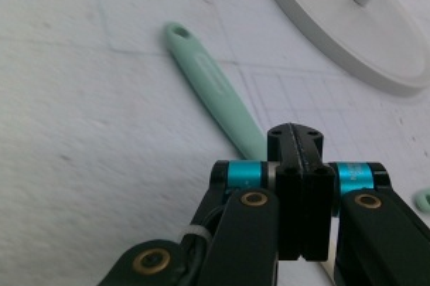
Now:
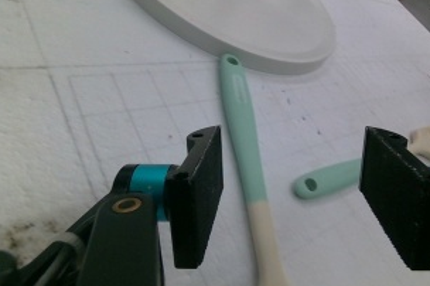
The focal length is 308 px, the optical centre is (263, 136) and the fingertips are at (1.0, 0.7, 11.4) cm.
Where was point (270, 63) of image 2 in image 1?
[388, 83]
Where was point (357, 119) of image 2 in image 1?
out of view
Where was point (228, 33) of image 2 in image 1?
[357, 50]
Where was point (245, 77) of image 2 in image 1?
[368, 93]
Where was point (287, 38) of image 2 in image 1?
[399, 62]
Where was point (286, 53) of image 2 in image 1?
[400, 75]
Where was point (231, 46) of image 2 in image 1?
[360, 62]
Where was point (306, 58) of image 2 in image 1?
[413, 83]
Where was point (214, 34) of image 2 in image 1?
[348, 50]
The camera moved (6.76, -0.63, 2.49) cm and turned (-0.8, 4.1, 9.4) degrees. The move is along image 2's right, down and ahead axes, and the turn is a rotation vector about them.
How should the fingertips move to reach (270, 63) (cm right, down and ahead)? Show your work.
In image 1: (388, 83)
Lens distortion: small
Without the rotation = (388, 83) rotated by (0.8, -4.1, -9.4) degrees = (353, 62)
Disparity in x = 353 - 270 = 83 px
Pixels from centre = 353 - 263 = 90 px
Depth = (focal length * move right - pixels from centre * move ahead) / disparity = (308 * 6.76 - 90 * 2.49) / 83 = (2082.08 - 224.1) / 83 = 1857.98 / 83 = 22.4 cm
Right of the camera = (x - centre x) * depth / focal length = (270 - 263) * 22.4 / 308 = 0.5 cm
Down from the camera = (y - centre y) * depth / focal length = (63 - 136) * 22.4 / 308 = -5.3 cm
Offset = (right, down, depth) - fingertips = (0.5, -5.3, 22.4) - (1.0, 0.7, 11.4) = (-0.5, -6.0, 11.0) cm
Between the fingers? no
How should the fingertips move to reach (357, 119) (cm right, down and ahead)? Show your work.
In image 1: out of view, so can't triangulate
Depth: about 24.7 cm
Right of the camera = (x - centre x) * depth / focal length = (357 - 263) * 24.7 / 308 = 7.5 cm
Down from the camera = (y - centre y) * depth / focal length = (119 - 136) * 24.7 / 308 = -1.4 cm
Offset = (right, down, depth) - fingertips = (7.5, -1.4, 24.7) - (1.0, 0.7, 11.4) = (6.5, -2.1, 13.3) cm
Between the fingers? no
